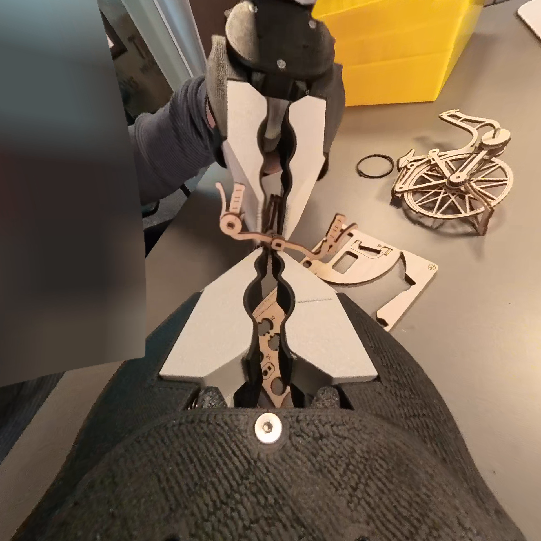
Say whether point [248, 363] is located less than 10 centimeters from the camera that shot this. yes
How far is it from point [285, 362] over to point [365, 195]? about 21.1 centimeters
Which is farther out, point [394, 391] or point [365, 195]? point [365, 195]
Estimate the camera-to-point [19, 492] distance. about 17.9 centimeters
